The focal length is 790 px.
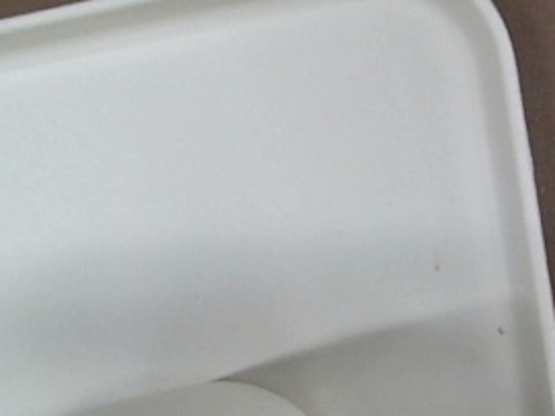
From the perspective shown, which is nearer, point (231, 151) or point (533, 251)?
point (533, 251)

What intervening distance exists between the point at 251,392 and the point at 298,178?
2.09 inches

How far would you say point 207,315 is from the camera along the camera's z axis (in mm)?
202

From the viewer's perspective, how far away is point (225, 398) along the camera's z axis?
0.179 m

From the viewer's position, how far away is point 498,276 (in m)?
0.182

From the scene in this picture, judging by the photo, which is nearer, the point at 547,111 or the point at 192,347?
the point at 547,111

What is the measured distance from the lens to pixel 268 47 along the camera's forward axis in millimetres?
198

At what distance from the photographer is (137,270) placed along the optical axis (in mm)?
207

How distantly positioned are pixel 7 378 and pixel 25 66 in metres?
0.082

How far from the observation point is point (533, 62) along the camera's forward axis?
18.2 centimetres

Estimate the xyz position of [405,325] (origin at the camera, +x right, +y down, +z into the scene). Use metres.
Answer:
(0.031, 0.028, 0.188)

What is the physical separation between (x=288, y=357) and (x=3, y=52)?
0.351 feet

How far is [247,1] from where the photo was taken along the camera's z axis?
197mm

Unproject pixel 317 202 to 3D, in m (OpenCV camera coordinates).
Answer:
(0.010, -0.001, 0.194)

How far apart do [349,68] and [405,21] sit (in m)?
0.017

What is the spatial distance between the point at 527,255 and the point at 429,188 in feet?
0.093

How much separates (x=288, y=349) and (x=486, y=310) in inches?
1.96

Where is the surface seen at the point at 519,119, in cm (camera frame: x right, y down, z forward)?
(5.5, -2.0, 17.5)

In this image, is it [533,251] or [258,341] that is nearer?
[533,251]

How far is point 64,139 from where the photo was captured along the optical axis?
21.3 cm

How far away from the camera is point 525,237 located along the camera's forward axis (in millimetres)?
177
